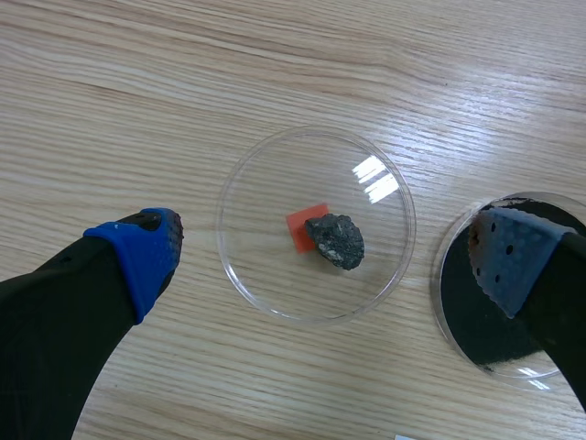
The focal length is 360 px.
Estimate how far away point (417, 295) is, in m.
0.177
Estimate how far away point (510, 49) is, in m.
0.187
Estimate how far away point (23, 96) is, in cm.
18.5
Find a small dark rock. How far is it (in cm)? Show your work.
Location: (339, 240)
Edges: (324, 216), (355, 267)
Apparent size = sqrt((355 - 324)^2 + (267 - 216)^2) = 60 px
Physical size ≈ 2.7 cm
Distance from the camera = focal length * physical size / apparent size = 360 * 2.7 / 60 = 16.2 cm
